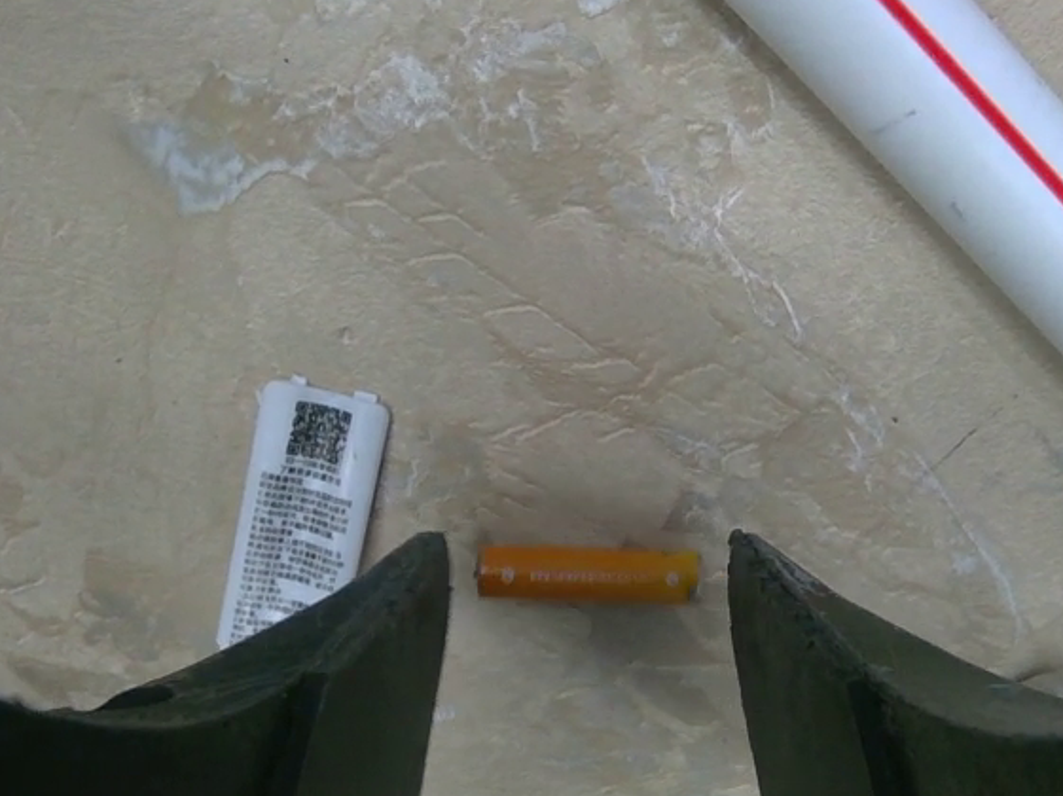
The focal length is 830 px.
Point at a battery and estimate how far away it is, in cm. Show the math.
Location: (525, 571)
Edge pixels: (476, 571), (698, 577)
Size in the image = sqrt((698 - 476)^2 + (577 - 571)^2) = 222 px
Actual size ≈ 4.2 cm
Distance from the camera = focal length * actual size / size in the image = 830 * 4.2 / 222 = 15.7 cm
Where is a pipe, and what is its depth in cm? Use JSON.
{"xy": [859, 8], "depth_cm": 11.6}
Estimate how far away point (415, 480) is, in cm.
16.0
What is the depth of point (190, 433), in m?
0.157
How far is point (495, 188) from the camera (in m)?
0.146
